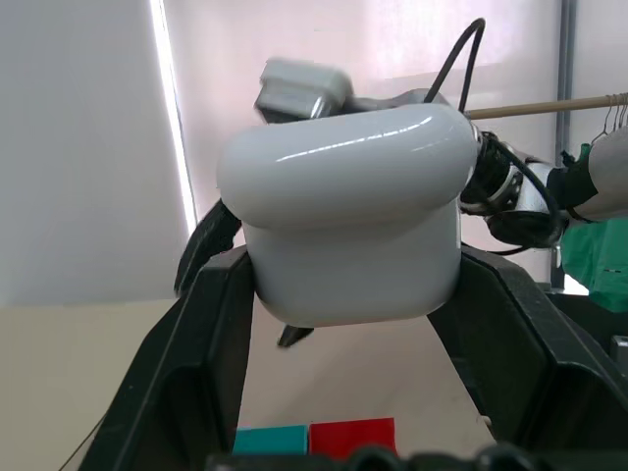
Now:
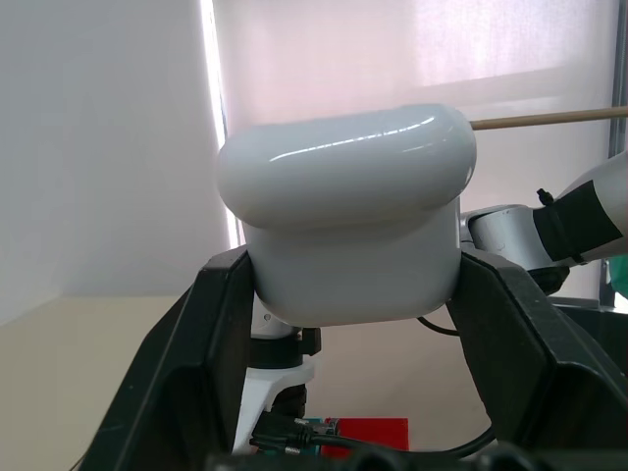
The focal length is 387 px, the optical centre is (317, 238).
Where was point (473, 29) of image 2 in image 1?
[428, 24]
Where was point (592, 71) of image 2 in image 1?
[539, 65]
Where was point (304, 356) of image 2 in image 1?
moved
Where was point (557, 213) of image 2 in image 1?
moved
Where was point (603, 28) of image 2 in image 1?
[548, 25]
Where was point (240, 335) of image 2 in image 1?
on the gripper
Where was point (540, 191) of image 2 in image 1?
moved
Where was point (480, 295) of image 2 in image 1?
on the gripper
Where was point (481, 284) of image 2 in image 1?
on the gripper
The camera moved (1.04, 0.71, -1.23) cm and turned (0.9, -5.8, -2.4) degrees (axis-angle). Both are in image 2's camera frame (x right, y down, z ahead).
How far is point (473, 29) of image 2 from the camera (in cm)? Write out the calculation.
Match in image 1: (428, 24)
Lens distortion: small
Corrected for the turn = (428, 24) rotated by (-0.9, 5.8, 2.4) degrees = (480, 30)
Disparity in x = 480 − 473 = 7 px, too small to triangulate
Depth by eye ≈ 98.2 cm
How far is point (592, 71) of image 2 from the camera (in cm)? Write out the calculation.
Match in image 1: (539, 65)
Lens distortion: small
Corrected for the turn = (539, 65) rotated by (-0.9, 5.8, 2.4) degrees = (600, 72)
Disparity in x = 600 − 592 = 8 px, too small to triangulate
Depth by eye ≈ 96.6 cm
